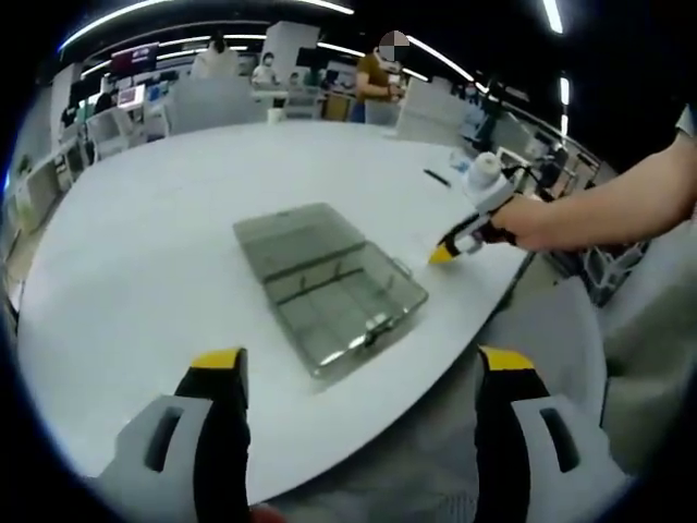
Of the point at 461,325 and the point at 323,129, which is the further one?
the point at 323,129

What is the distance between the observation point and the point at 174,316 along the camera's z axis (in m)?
0.21

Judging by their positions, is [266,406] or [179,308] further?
[179,308]

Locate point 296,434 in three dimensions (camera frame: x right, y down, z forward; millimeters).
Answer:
(-58, 170, 163)

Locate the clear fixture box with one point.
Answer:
(327, 286)

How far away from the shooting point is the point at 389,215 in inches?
19.22

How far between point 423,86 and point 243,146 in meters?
0.96

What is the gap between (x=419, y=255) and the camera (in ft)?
1.33

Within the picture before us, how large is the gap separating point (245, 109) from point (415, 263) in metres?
1.31

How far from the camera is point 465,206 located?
642 millimetres

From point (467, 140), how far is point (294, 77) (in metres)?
3.10

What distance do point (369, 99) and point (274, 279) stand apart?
1579 millimetres

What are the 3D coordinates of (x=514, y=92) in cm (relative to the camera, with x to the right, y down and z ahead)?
(311.0, -321.6, 295.4)

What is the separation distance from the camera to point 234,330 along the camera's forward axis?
8.92 inches

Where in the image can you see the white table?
(142, 229)

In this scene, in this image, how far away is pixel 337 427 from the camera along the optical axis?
17.7 centimetres

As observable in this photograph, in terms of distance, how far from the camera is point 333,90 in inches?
134.94

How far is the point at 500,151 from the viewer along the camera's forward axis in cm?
104.0

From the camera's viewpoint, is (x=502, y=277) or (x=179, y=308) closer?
(x=179, y=308)
